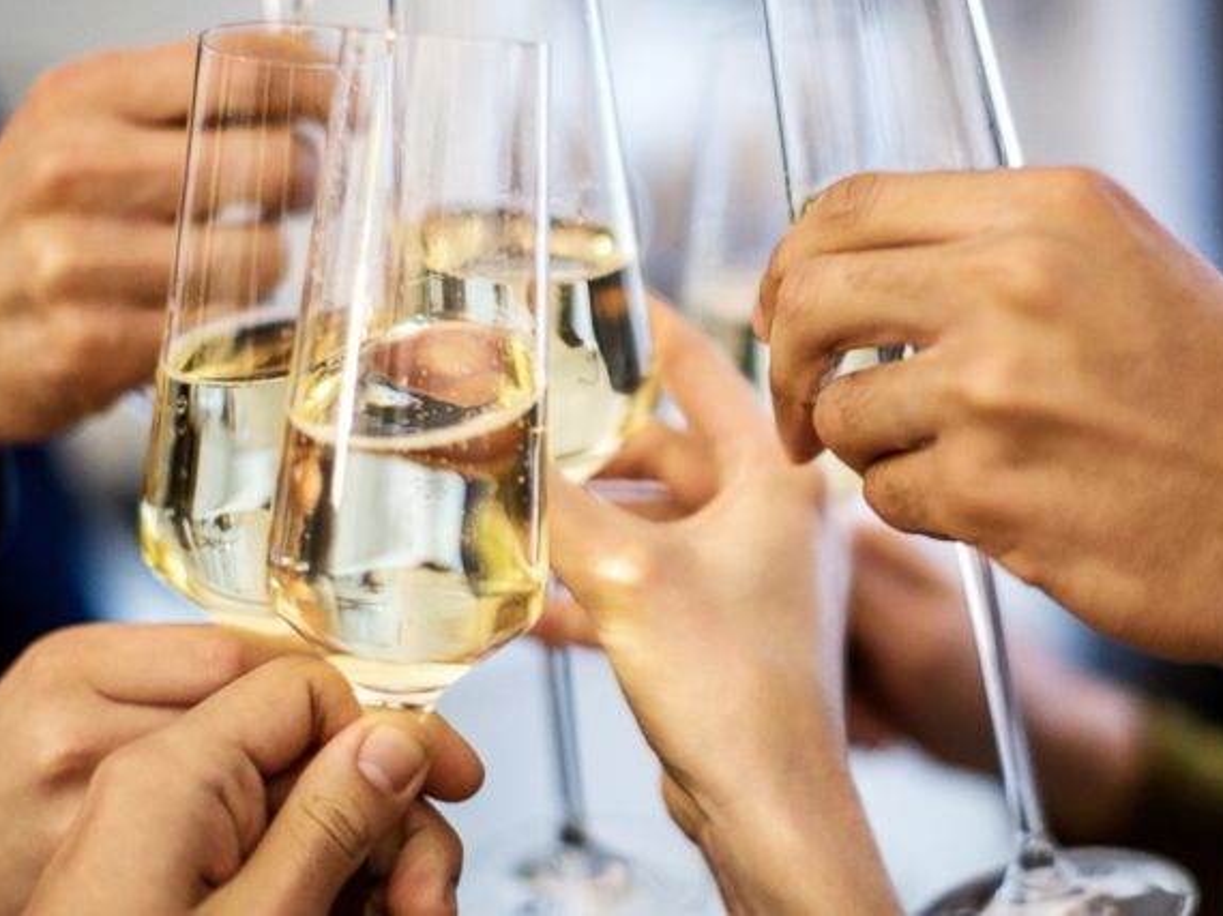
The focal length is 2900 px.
**Is it the case that the tall glass flute located at column 423, row 380 lies farther from the camera than the spot at pixel column 520, row 13?**
No.

**Need the closer of the spot at pixel column 1054, row 264 and the spot at pixel column 749, row 515 to the camera.**
The spot at pixel column 1054, row 264.

**what depth is the spot at pixel column 136, row 121 at**
877 millimeters.

